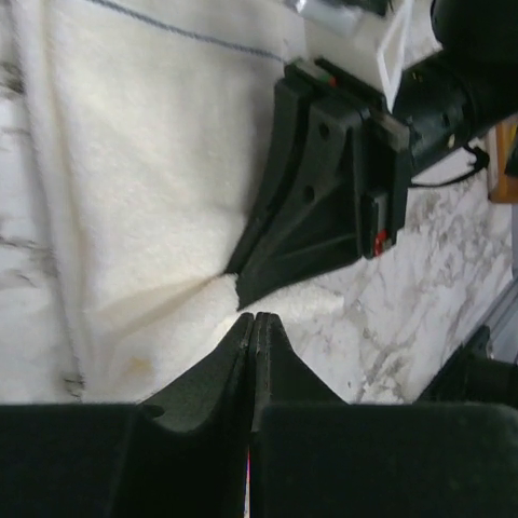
Q: fingertips to the towel seen at 151,72, forward component along the approach axis only? Roughly is fine. Spell it out.
A: Fourteen centimetres
Q: Where is the towel seen at 151,72 left-right relative to the gripper fingers, and how far? Roughly is fine. Spell it out.
A: Five centimetres to the left
